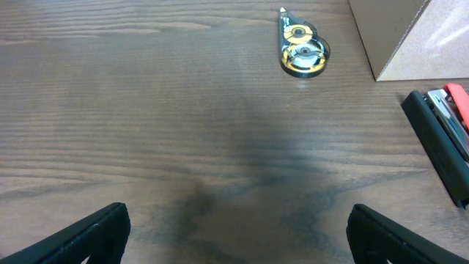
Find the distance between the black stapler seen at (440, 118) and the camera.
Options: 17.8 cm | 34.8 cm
17.8 cm
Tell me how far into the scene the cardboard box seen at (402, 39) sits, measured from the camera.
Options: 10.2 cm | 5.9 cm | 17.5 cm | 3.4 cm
17.5 cm
